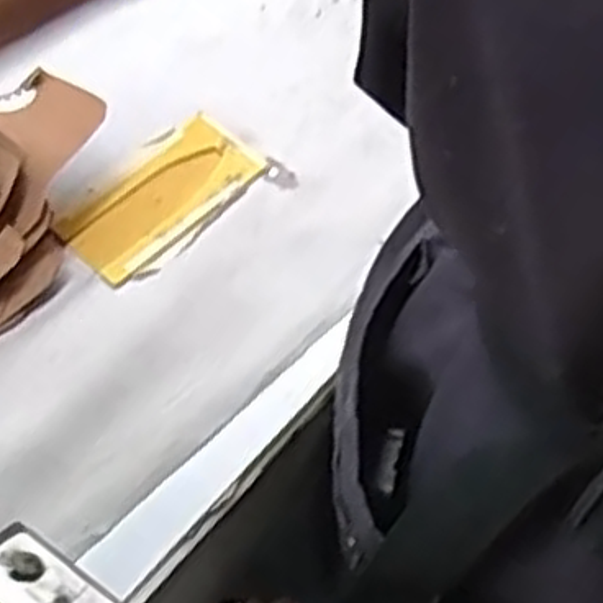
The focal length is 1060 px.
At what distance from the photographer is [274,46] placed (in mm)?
791

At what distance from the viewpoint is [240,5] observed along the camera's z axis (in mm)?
808

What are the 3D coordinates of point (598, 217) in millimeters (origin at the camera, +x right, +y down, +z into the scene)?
(71, -20, 260)

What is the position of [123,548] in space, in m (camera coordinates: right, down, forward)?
(-0.098, 0.135, 0.573)

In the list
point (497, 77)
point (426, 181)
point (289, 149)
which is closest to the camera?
point (497, 77)

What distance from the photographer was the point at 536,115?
0.883 feet

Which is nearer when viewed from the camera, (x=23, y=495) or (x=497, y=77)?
(x=497, y=77)

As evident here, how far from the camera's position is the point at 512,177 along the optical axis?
298 mm

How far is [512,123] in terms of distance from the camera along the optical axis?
283 millimetres

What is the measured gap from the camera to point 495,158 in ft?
0.993

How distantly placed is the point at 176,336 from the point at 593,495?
334mm

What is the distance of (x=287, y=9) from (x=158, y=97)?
137mm

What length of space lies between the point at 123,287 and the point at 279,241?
0.107 m

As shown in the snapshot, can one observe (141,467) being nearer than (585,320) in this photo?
No

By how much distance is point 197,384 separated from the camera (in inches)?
24.83

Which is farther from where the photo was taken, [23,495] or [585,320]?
[23,495]

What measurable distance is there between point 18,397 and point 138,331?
0.273ft

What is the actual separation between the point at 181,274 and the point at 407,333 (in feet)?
0.797

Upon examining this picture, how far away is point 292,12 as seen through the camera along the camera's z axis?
32.00 inches

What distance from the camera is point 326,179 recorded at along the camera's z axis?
28.28 inches

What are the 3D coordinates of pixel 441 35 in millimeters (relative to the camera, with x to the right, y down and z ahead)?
(39, -75, 303)

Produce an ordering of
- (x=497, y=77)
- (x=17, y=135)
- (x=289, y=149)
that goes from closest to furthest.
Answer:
1. (x=497, y=77)
2. (x=17, y=135)
3. (x=289, y=149)

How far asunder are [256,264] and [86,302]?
0.112m
